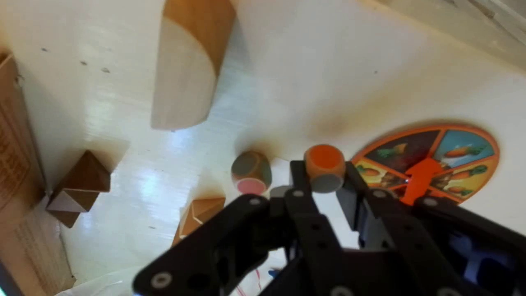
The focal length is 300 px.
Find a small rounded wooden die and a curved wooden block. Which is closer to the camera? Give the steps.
Small rounded wooden die: pixel (325, 158), depth ≈ 15.0 cm
Curved wooden block: pixel (185, 78), depth ≈ 11.4 cm
Depths: 11.4 < 15.0
Answer: curved wooden block
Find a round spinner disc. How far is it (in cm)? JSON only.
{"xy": [460, 145], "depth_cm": 16.5}
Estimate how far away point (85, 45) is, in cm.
13.0
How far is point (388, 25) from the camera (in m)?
0.120
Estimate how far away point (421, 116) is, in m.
0.154
